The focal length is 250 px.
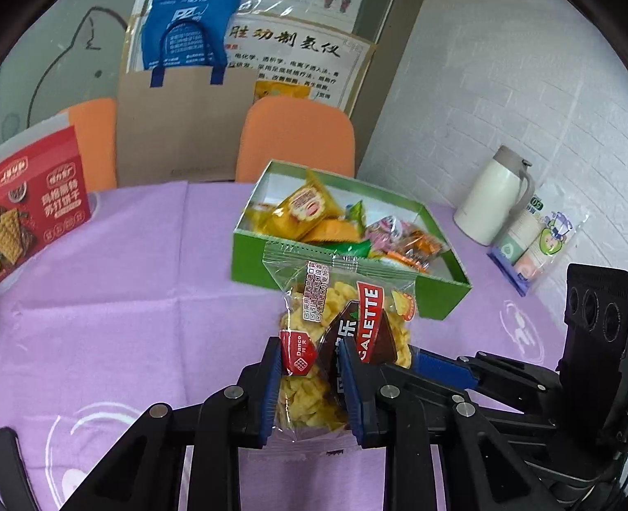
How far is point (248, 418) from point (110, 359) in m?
0.18

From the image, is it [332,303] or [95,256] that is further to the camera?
[95,256]

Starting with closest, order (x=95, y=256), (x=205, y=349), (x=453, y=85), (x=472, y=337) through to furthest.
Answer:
(x=205, y=349) → (x=95, y=256) → (x=472, y=337) → (x=453, y=85)

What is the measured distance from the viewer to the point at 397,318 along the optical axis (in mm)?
137

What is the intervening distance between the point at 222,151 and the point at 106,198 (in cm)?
44.2

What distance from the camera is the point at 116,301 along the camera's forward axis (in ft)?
0.64

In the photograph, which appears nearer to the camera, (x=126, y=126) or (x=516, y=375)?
(x=516, y=375)

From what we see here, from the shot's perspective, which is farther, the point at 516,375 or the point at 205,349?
the point at 205,349

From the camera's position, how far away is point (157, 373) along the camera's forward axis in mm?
163

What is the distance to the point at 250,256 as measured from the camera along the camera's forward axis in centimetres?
23.8

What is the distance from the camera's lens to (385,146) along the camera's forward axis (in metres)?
0.98

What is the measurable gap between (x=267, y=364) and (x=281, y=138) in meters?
0.65

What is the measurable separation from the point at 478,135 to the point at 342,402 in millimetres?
808

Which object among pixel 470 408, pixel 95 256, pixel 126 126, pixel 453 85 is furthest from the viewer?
pixel 453 85

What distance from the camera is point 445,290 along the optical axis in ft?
0.85

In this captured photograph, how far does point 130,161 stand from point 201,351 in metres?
0.68

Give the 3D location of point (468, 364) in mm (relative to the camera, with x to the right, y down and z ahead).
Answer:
(105, 71, 136)

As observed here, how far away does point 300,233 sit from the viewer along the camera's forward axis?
9.84 inches

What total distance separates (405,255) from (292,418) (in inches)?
9.09

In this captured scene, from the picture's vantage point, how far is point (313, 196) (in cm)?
25.3

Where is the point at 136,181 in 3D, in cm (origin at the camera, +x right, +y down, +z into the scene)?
(-53.4, -23.8, 60.4)

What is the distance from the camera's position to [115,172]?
1.823 ft

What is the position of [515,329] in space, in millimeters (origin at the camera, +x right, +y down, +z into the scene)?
(364, 124, 334)
